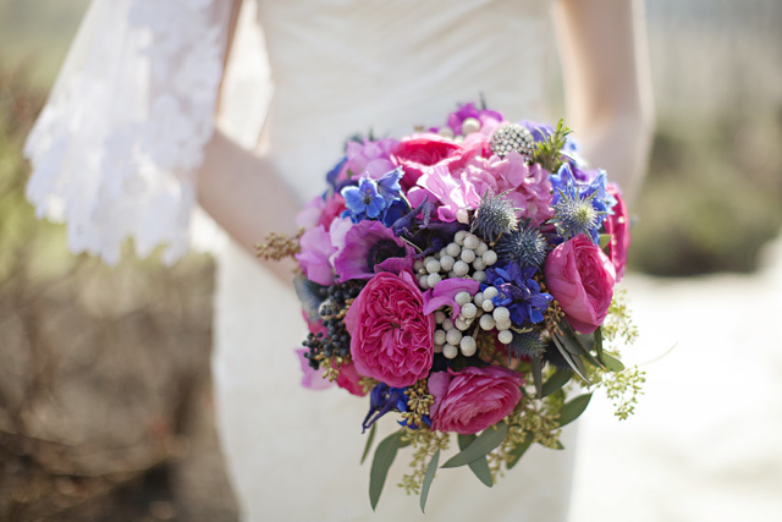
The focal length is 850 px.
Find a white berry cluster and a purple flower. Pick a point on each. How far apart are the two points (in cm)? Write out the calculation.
White berry cluster: at (456, 261), depth: about 64.9 cm
Purple flower: at (370, 252), depth: about 67.6 cm
Offset in the image plane: about 6.6 cm
Depth offset = 67.6 - 64.9 = 2.7 cm
Total distance = sqrt(offset in the image plane^2 + depth offset^2) = sqrt(6.6^2 + 2.7^2) = 7.1 cm
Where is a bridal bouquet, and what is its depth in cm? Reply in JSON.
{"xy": [464, 291], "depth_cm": 63.4}
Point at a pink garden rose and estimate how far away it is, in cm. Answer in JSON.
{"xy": [391, 330], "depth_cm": 64.8}
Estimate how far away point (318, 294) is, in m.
0.722
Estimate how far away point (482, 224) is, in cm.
64.0
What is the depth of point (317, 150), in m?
0.917
